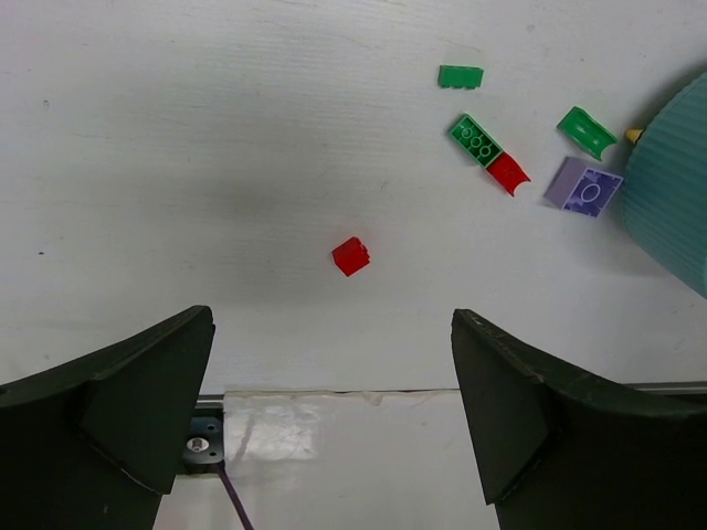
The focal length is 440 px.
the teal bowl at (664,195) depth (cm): 25.2
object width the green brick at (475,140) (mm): 16
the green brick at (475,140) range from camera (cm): 26.7
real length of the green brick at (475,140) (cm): 3.3
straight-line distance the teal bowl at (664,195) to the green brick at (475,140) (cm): 11.4
